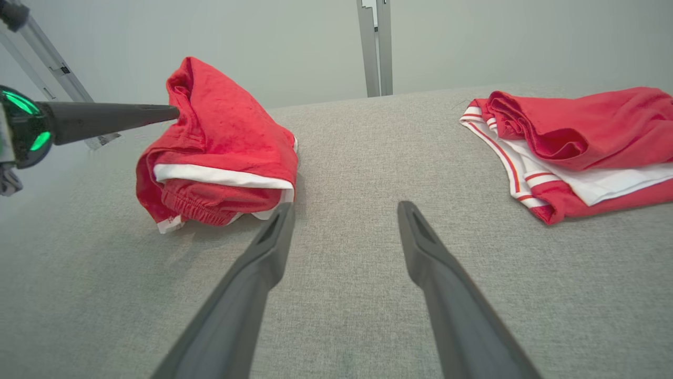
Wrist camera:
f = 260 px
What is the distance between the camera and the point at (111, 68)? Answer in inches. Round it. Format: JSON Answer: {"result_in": 32}
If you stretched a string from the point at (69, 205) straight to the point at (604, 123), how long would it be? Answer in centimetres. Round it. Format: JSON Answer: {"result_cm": 67}
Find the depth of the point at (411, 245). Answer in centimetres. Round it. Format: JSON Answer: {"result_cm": 9}
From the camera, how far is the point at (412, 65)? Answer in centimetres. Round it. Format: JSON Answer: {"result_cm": 69}
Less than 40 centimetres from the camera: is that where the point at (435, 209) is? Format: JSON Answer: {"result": true}
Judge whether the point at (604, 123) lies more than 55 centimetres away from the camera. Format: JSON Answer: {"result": false}
